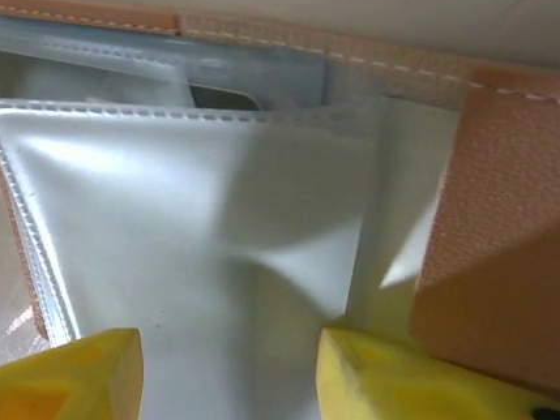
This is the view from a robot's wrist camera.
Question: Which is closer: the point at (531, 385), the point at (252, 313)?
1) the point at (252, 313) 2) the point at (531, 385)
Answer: 2

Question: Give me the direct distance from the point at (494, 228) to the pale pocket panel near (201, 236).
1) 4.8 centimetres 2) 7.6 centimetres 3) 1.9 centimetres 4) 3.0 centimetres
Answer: 1

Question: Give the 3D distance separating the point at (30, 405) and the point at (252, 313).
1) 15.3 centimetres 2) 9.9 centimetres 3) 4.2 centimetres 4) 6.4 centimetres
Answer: 3

